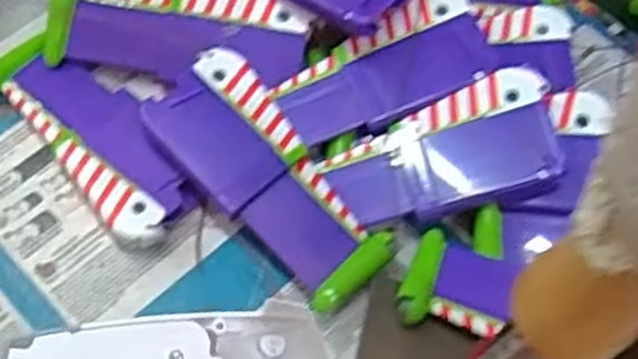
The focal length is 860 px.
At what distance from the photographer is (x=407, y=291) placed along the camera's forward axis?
33.5 cm

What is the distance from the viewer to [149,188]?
36.3 centimetres

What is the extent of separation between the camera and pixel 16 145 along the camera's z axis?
0.384 meters

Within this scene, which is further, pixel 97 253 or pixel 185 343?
pixel 97 253

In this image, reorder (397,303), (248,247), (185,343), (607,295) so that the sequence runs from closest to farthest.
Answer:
1. (607,295)
2. (185,343)
3. (397,303)
4. (248,247)

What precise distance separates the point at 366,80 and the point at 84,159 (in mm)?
129

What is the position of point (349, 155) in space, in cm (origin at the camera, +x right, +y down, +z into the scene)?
(1.3, -1.0, 37.6)

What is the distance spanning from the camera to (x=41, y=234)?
0.368 metres

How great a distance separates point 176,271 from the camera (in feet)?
1.188

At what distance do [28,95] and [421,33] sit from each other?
0.593 feet

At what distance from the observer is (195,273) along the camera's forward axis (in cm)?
36.2

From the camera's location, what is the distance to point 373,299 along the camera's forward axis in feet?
1.141

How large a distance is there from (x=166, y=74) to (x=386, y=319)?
0.152m

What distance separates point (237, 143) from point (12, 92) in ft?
0.364

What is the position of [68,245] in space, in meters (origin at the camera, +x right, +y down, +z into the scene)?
(-0.108, 0.028, 0.366)

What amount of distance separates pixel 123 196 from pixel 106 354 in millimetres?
91

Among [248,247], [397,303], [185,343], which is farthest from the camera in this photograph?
[248,247]

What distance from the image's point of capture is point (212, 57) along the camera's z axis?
1.233 feet

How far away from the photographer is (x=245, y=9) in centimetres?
39.1

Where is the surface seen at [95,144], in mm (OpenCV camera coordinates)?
(-98, -15, 375)

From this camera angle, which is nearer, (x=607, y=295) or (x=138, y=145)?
(x=607, y=295)

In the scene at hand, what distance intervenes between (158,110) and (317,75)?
73 millimetres

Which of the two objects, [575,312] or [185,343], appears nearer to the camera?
[575,312]
